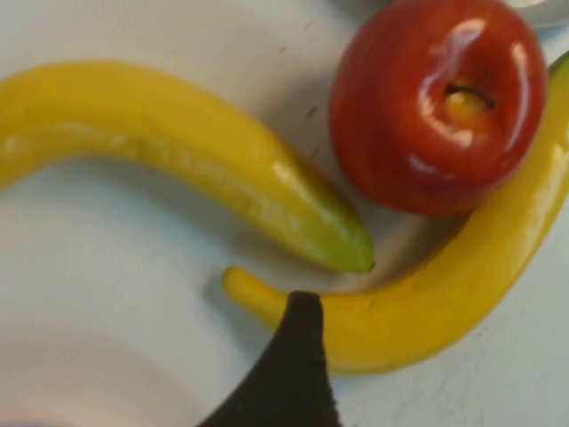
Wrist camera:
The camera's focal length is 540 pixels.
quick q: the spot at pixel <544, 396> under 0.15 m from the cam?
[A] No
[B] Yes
A
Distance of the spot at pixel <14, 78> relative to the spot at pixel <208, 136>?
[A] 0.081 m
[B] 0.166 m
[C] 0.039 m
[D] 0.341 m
A
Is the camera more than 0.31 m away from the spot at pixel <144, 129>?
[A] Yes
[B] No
B
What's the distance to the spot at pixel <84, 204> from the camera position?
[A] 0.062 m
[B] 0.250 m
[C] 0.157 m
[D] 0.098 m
B
